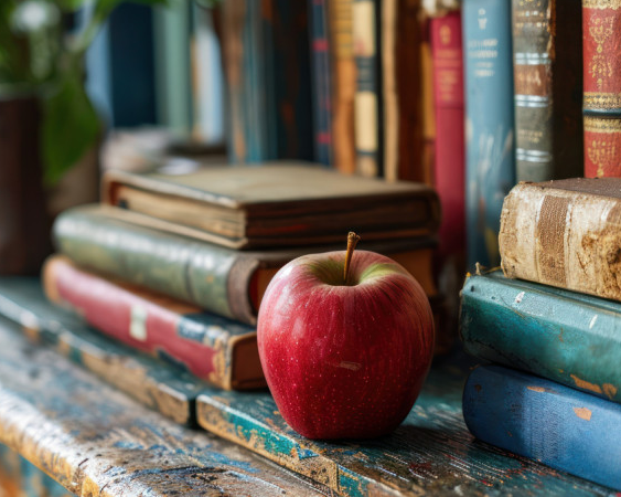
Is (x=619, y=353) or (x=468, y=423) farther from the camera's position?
(x=468, y=423)

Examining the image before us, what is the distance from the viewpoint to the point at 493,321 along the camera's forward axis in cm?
57

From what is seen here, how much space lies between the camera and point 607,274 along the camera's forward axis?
0.52 m

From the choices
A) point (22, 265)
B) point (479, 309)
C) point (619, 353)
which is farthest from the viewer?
point (22, 265)

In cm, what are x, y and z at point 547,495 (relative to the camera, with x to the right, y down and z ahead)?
(12, 12, 51)

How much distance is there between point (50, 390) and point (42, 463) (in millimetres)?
134

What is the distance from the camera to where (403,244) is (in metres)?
0.74

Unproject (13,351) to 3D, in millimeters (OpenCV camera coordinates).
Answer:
(-268, 93, 924)

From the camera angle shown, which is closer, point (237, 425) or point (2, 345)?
point (237, 425)

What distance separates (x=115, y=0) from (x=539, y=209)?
0.70 m

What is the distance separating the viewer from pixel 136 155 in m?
1.30

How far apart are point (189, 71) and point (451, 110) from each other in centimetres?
77

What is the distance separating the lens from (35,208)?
1.17 metres

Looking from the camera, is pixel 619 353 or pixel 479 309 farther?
pixel 479 309

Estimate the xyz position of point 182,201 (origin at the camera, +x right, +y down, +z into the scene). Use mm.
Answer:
(-98, -36, 786)

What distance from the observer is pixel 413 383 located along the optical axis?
58cm

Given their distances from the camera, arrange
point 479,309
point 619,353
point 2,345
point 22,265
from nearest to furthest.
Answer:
point 619,353, point 479,309, point 2,345, point 22,265

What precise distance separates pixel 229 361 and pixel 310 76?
39cm

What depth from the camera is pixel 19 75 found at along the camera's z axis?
1.19 m

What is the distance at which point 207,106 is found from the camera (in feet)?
4.64

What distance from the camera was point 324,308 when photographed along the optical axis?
55 cm

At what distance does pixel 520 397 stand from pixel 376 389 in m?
0.08

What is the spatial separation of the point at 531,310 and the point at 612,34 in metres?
0.19
